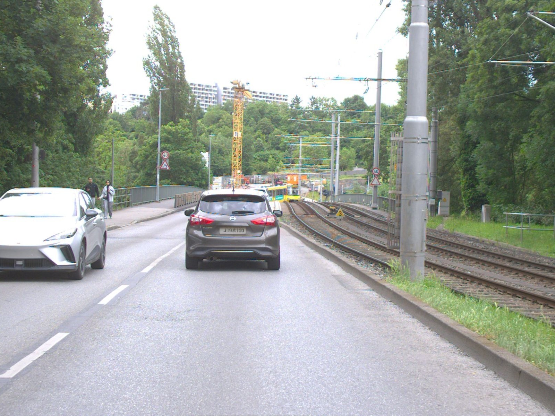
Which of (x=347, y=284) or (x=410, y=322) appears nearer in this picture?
(x=410, y=322)

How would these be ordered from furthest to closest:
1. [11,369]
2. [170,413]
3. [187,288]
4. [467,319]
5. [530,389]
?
1. [187,288]
2. [467,319]
3. [11,369]
4. [530,389]
5. [170,413]

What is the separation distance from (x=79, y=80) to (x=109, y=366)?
2454cm

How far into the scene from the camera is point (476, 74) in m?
63.4

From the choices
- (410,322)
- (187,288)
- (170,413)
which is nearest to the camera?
(170,413)

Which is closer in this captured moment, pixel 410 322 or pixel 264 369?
pixel 264 369

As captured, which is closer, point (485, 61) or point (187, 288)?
point (187, 288)

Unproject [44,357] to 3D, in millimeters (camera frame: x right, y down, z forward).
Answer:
(-2071, 1327, 10563)

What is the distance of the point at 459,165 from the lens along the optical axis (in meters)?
73.3

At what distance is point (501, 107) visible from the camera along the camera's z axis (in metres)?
59.0

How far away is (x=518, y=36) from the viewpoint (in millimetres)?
49914

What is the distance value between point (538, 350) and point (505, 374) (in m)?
0.66

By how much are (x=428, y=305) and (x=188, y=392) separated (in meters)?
5.93

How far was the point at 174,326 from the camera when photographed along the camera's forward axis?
13.1 metres

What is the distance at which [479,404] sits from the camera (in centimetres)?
857

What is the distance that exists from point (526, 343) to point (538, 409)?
260cm

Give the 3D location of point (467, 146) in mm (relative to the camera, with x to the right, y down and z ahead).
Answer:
(11409, -3669, 71611)

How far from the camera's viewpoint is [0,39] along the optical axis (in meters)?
31.6

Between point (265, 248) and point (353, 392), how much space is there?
1206 centimetres

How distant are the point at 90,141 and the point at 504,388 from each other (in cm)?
6399

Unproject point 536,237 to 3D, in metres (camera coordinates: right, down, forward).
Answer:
(8.91, 1.02, 41.00)

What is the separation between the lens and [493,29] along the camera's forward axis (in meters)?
52.4

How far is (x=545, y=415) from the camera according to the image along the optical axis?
8.15 metres
